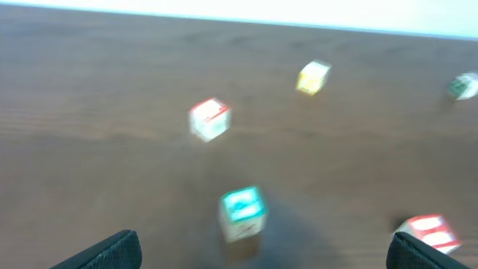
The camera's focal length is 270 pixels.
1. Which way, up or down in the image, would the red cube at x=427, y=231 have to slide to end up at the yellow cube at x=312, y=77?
Up
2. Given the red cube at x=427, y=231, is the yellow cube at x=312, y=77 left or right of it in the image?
Left
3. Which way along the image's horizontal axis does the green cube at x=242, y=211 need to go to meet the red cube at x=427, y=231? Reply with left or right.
Right
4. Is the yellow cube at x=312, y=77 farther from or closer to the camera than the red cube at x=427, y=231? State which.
Farther
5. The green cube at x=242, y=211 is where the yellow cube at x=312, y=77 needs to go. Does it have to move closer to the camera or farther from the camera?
Closer
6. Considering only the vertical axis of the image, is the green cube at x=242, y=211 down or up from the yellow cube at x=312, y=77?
Down
